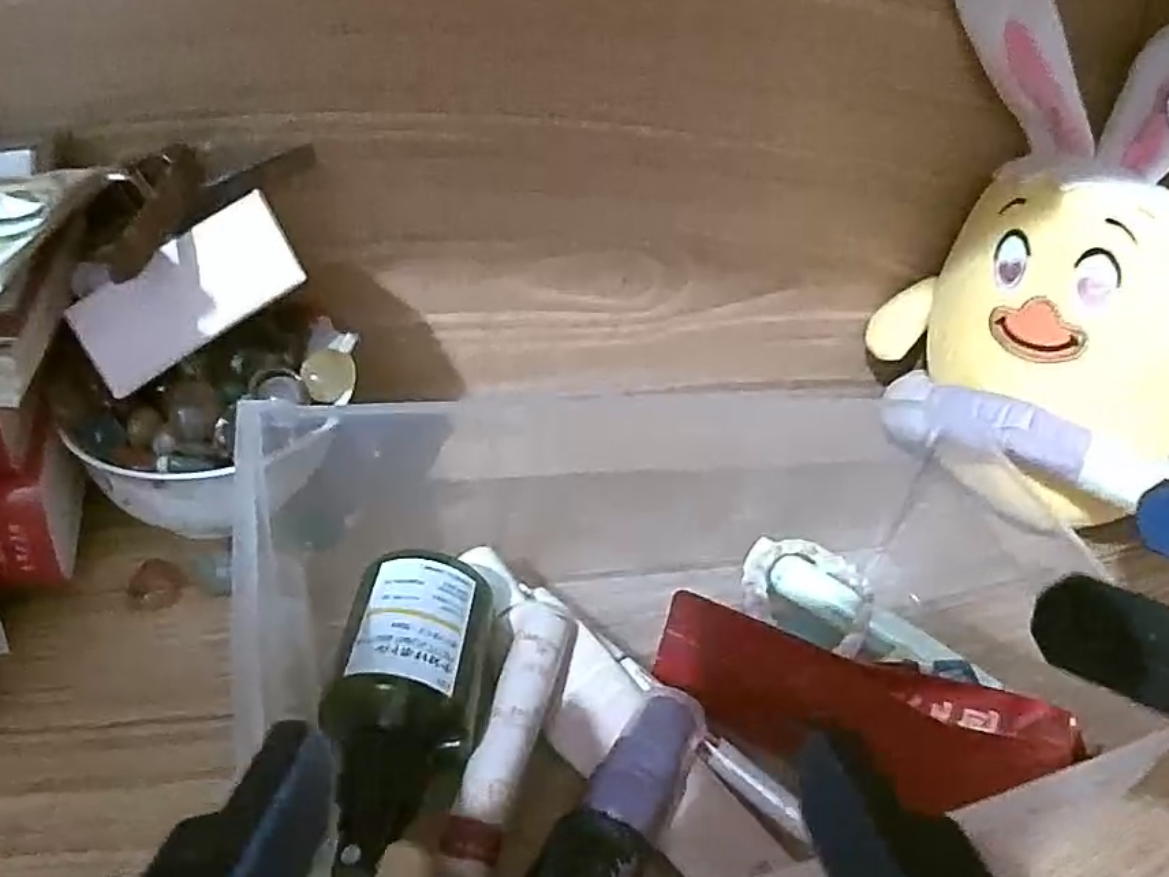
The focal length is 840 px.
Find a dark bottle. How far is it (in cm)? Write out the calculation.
Pixel: (404, 700)
Edge pixels: (322, 695), (471, 745)
Size in the image = √((471 − 322)² + (745 − 695)²) = 157 px
True size ≈ 4.0 cm
Depth = focal length × true size ÷ size in the image = 840 × 4.0 ÷ 157 = 21.4 cm
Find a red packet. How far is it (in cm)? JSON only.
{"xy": [951, 743], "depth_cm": 20.7}
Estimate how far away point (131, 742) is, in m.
0.221
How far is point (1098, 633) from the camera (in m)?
0.132
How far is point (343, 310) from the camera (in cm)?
33.2
